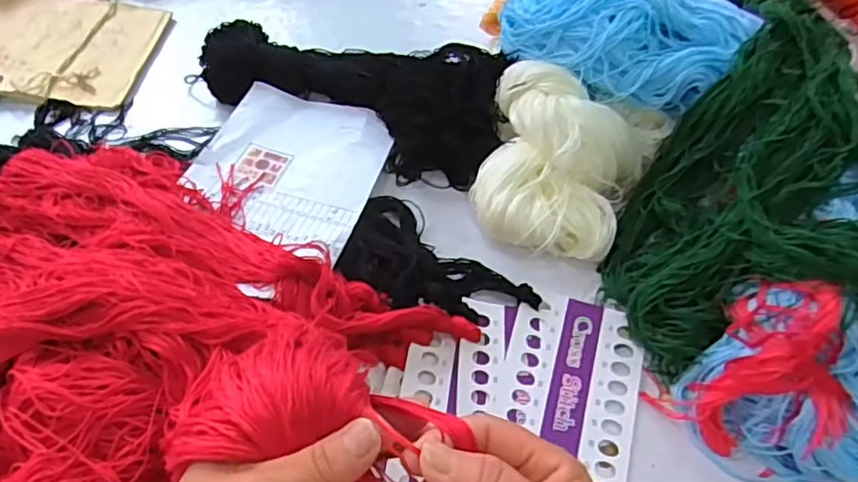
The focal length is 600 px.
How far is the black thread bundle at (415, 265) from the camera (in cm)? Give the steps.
Edges: (367, 202), (538, 308)
Actual size ≈ 14.6 cm
Size in pixels = √((538 - 367)² + (308 - 202)²) = 201 px
Depth = focal length × actual size / size in pixels = 600 × 14.6 / 201 = 43.6 cm
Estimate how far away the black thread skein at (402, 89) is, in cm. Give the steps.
Edges: (207, 87), (505, 120)
Actual size ≈ 26.4 cm
Size in pixels = √((505 - 207)² + (120 - 87)²) = 300 px
Depth = focal length × actual size / size in pixels = 600 × 26.4 / 300 = 52.8 cm
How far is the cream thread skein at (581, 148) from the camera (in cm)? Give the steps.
Edges: (570, 71), (492, 238)
Actual size ≈ 13.8 cm
Size in pixels = √((570 - 492)² + (238 - 71)²) = 184 px
Depth = focal length × actual size / size in pixels = 600 × 13.8 / 184 = 45.0 cm
